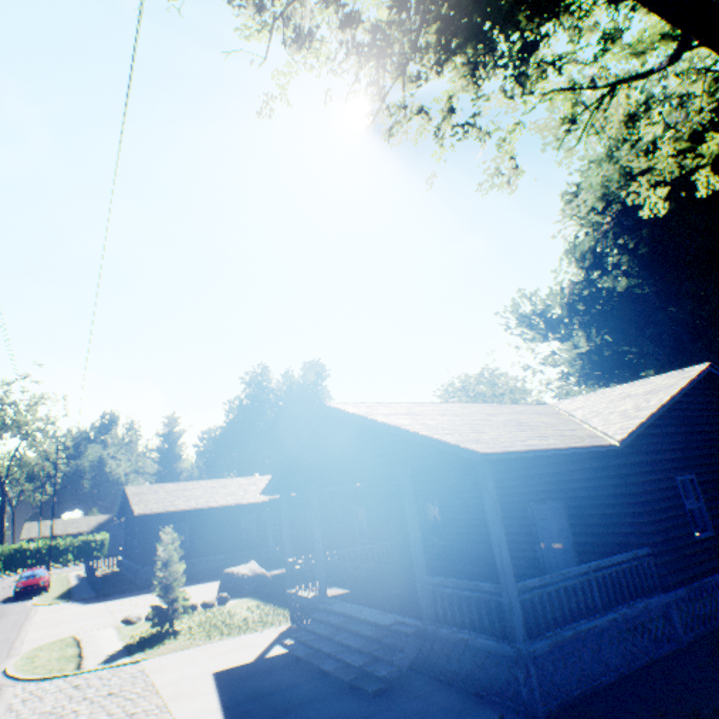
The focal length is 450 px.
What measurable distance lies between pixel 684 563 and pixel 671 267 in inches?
777

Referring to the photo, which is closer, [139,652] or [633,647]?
[633,647]

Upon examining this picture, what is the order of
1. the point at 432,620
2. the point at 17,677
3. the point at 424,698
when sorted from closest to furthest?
the point at 424,698, the point at 432,620, the point at 17,677

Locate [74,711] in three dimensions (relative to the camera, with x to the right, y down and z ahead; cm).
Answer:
(-644, 794, 980)

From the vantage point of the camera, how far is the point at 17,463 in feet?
219

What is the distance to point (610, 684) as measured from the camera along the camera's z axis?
925cm

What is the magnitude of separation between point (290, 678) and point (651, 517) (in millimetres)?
9605

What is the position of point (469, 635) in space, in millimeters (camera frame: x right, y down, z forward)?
(2157, 5549, 9325)

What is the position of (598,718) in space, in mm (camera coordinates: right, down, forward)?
(3924, 5963, 7900)

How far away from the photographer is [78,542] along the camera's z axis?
176 feet

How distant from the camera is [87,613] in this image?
21104 mm

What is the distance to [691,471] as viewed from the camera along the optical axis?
13.5 meters

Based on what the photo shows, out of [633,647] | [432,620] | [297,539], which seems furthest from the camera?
[297,539]

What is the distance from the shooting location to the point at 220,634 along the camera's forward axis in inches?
594

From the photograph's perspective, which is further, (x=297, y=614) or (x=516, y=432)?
(x=297, y=614)

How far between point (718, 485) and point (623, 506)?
171 inches

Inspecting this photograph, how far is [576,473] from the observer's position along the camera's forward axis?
13.0m

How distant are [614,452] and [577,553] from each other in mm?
3011

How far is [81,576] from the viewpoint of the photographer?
37.1 m

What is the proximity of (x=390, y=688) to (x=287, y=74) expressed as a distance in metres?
13.3

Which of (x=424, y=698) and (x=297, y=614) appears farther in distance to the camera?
(x=297, y=614)

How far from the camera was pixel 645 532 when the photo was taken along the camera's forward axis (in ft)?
37.7

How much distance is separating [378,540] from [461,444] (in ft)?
42.2
